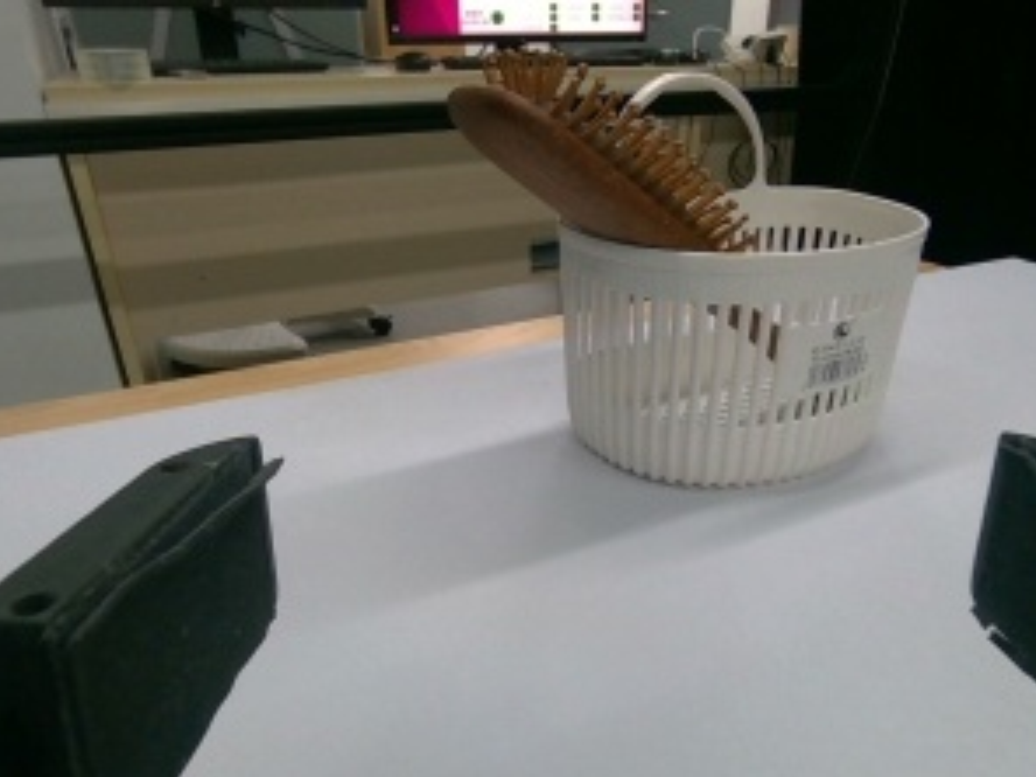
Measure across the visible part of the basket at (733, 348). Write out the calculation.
True span ≈ 14.0 cm
Opposite edges: (560, 248), (896, 332)
Span in pixels = √((896 - 560)² + (332 - 248)²) = 346 px
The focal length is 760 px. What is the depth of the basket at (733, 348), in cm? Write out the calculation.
Depth = focal length · true span / span in pixels = 760 · 14.0 / 346 = 30.8 cm
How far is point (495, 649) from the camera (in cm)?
23.5
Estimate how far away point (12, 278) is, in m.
1.197
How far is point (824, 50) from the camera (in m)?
1.370
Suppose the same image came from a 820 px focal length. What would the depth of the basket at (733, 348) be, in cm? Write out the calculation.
Depth = focal length · true span / span in pixels = 820 · 14.0 / 346 = 33.2 cm
